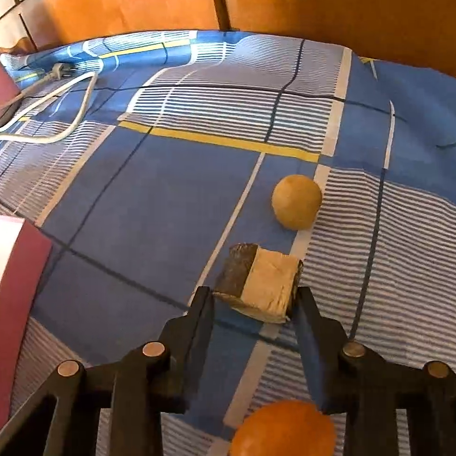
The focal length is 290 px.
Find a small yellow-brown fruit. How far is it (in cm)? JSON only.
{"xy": [296, 197], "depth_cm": 14.0}
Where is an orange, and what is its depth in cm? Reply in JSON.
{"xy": [283, 444], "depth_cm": 7.4}
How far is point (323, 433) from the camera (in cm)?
7.6
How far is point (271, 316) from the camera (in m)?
0.110
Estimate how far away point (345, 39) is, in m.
0.237
